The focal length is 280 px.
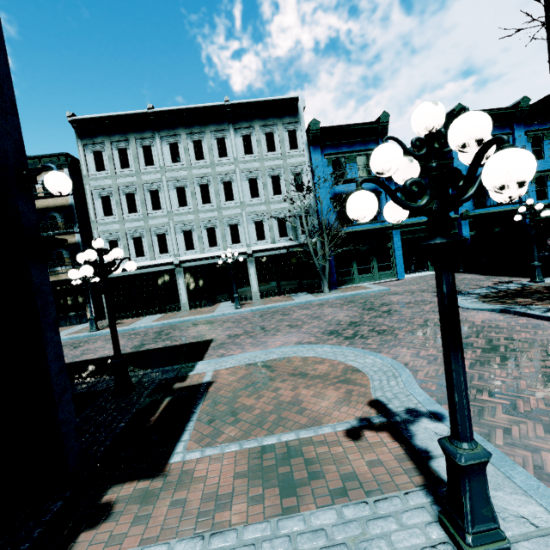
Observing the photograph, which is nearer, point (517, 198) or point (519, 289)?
point (517, 198)

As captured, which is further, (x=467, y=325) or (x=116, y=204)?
(x=116, y=204)

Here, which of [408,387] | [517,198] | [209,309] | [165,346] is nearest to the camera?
[517,198]

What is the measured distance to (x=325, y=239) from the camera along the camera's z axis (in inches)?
690

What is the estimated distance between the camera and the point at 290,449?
388cm

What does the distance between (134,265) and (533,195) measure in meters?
27.3

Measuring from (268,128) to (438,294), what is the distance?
19.9m

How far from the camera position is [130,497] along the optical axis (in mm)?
3441

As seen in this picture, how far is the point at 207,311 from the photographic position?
690 inches

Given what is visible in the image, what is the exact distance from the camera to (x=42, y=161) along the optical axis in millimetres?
19016

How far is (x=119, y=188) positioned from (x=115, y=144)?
113 inches

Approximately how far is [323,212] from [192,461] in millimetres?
17359

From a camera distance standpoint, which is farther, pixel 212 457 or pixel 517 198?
pixel 212 457

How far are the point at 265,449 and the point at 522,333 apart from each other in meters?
7.28

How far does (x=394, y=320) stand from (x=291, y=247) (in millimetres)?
10667

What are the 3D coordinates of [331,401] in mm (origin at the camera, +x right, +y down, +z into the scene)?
(1010, 2274, 4934)

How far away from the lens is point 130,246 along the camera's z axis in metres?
18.9

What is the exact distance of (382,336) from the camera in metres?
8.41

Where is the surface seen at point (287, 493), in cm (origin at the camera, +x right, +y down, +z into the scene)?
(14, 251, 315)

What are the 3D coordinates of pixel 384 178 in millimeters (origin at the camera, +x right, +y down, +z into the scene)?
(7726, -6817, 19391)

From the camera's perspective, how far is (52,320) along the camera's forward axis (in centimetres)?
389

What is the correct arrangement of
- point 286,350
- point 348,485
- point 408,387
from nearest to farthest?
point 348,485
point 408,387
point 286,350

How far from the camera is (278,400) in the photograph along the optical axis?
17.1 feet
